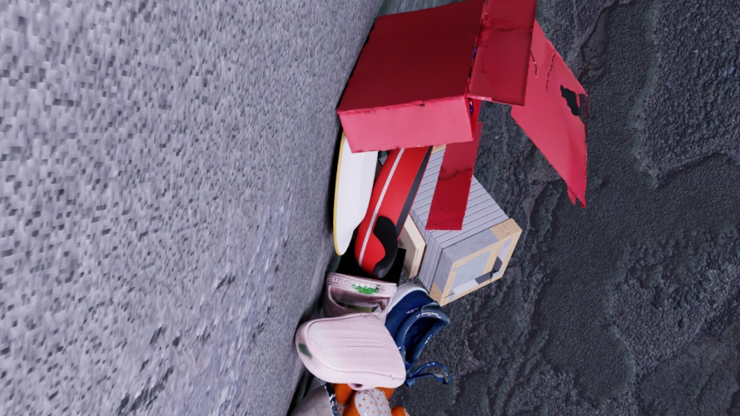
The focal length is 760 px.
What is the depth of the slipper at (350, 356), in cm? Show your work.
Opposite edges: (296, 351), (399, 351)
Real size across the view ≈ 12.7 cm
Apparent size = 399 − 296 = 103 px
Distance from the camera = focal length × real size ÷ apparent size = 760 × 12.7 ÷ 103 = 93.7 cm
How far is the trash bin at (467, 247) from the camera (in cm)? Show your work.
Opposite edges: (417, 191), (502, 276)
Real size across the view ≈ 21.6 cm
Apparent size = √((502 − 417)² + (276 − 191)²) = 120 px
Distance from the camera = focal length × real size ÷ apparent size = 760 × 21.6 ÷ 120 = 136.8 cm
